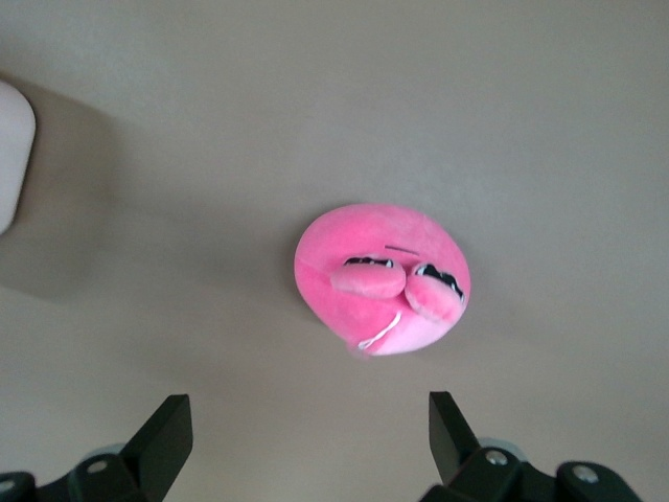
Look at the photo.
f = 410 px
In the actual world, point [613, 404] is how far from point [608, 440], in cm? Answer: 5.0 centimeters
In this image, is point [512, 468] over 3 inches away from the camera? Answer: yes
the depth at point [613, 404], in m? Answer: 0.508 meters
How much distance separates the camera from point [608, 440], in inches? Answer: 20.3 inches
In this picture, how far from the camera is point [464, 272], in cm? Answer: 43.1 centimeters
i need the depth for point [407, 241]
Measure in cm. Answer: 39.5 centimeters
